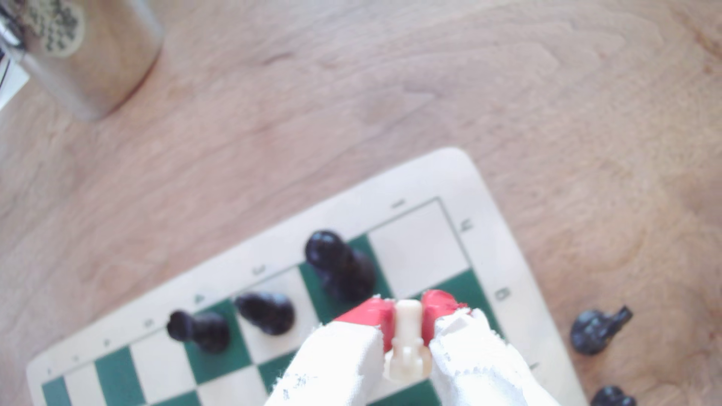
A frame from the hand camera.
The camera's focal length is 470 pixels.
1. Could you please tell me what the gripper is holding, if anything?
The gripper is holding a cream-white chess piece between its red-tipped fingers.
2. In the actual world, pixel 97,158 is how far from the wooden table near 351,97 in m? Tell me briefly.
They're about 0.187 m apart.
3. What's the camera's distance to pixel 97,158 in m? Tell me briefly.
About 0.269 m.
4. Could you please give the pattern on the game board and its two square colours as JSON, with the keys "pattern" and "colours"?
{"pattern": "checkered", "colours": ["green", "white"]}
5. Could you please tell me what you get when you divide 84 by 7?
Dividing 84 by 7 gives 12.
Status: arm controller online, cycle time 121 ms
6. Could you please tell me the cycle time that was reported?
121 ms
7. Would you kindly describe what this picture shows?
A gripper holds a pale chess piece over a board with several black pieces on it, while more black pieces and a metallic container sit on the wooden table around it.
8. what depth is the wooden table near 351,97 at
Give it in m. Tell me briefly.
Depth: 0.252 m.
